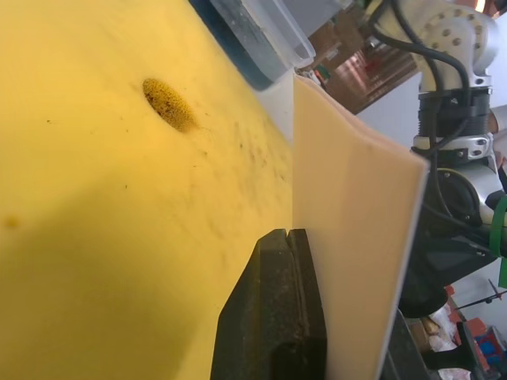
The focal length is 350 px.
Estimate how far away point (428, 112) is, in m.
0.334
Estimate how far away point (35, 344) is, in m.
0.102
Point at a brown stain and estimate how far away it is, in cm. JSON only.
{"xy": [170, 105], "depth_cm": 21.6}
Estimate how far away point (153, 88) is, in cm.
21.1
